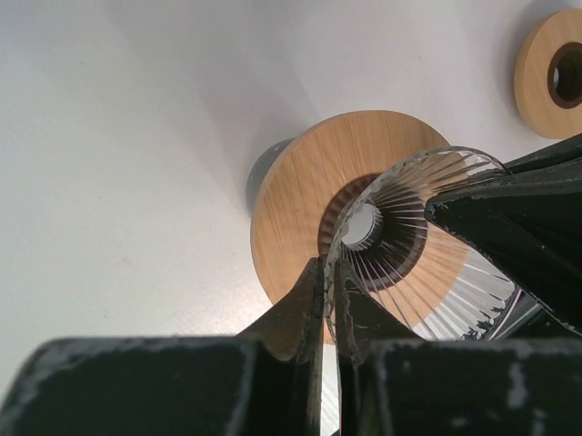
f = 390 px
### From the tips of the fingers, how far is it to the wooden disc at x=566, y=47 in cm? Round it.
36 centimeters

